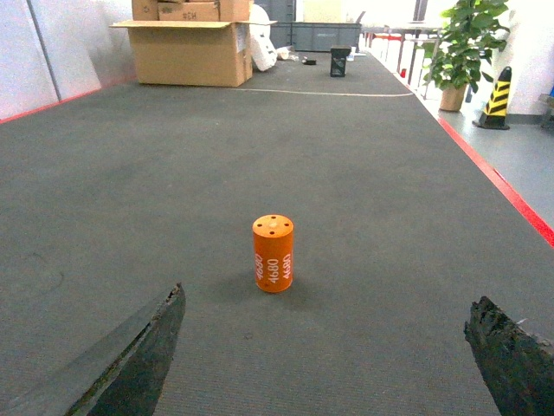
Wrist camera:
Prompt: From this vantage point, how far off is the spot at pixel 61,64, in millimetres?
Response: roughly 1250 mm

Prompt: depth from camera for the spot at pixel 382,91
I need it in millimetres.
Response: roughly 1413 mm

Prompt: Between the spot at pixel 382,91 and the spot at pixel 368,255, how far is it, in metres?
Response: roughly 1.148 m

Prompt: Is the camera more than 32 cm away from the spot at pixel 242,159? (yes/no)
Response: yes

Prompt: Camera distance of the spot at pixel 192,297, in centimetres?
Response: roughly 39.6 cm

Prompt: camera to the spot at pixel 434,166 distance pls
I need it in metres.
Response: roughly 0.747 m

